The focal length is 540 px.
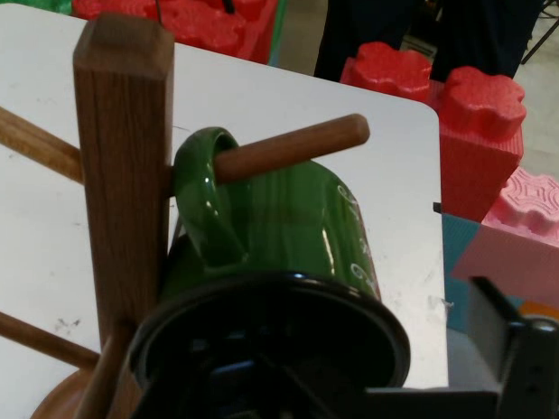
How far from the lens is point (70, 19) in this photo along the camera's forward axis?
2.273 feet

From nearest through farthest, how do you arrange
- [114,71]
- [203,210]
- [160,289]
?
[114,71]
[203,210]
[160,289]

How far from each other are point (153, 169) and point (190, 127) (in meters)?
0.456

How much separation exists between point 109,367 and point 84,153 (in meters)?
0.072

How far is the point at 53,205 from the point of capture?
496 millimetres

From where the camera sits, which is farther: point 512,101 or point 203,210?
point 512,101

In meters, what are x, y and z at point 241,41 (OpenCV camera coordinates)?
(-0.058, -0.257, 0.840)

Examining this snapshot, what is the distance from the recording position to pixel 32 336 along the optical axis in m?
0.232

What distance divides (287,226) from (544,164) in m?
1.618

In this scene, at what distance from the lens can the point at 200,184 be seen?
0.151 meters

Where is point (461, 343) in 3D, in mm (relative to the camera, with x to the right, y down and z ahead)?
(364, 268, 1099)

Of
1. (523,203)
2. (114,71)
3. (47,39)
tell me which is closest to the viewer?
(114,71)

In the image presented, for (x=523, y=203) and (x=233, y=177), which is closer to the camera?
(x=233, y=177)

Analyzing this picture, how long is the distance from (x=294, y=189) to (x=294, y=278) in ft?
0.128

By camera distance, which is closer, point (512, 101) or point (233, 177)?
point (233, 177)

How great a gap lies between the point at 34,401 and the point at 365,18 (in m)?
0.699

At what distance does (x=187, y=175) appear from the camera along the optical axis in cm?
15.4

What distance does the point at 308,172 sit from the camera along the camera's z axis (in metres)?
0.190

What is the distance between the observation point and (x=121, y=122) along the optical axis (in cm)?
13.5

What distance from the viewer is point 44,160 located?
0.498 ft

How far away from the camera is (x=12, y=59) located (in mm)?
625

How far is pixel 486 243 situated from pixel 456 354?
0.940 feet

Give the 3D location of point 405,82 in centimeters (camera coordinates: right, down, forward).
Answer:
(18.3, -18.4, 79.5)
